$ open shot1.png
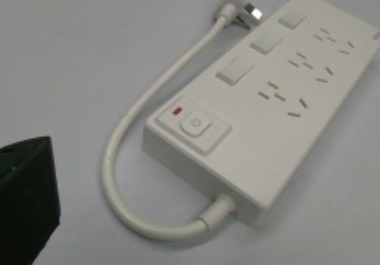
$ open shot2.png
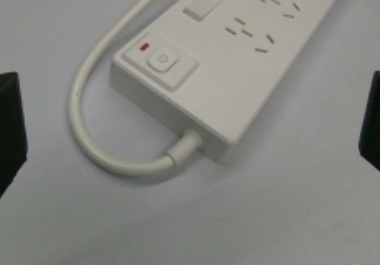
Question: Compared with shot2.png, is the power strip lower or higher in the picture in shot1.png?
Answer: Lower

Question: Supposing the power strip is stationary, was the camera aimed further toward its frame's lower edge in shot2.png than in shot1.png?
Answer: Yes

